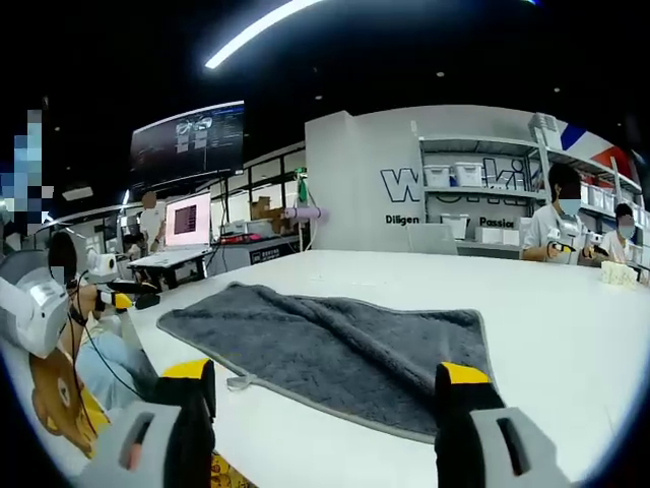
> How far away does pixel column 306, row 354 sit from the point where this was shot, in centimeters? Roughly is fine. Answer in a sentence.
Relative to the camera, pixel column 306, row 354 sits at a depth of 30 centimeters.
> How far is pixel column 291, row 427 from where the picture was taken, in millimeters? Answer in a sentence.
Pixel column 291, row 427 is at a depth of 177 millimeters.
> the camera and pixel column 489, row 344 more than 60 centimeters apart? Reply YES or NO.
NO
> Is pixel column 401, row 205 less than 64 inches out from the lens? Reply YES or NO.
NO
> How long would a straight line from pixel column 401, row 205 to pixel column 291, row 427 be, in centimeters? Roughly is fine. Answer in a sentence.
The distance separating pixel column 401, row 205 and pixel column 291, row 427 is roughly 270 centimeters.
